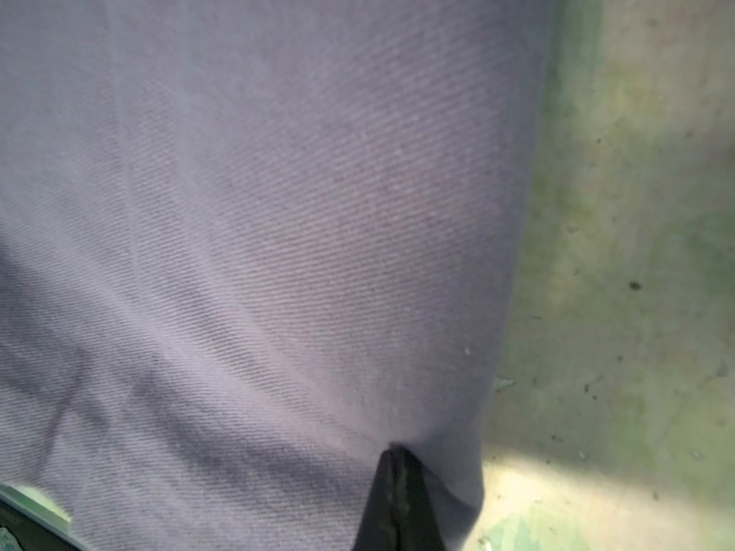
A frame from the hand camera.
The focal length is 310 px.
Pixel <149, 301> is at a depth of 111mm.
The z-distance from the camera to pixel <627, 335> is 79mm.
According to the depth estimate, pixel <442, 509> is 90mm from the camera.
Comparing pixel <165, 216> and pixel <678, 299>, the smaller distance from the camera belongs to pixel <678, 299>.
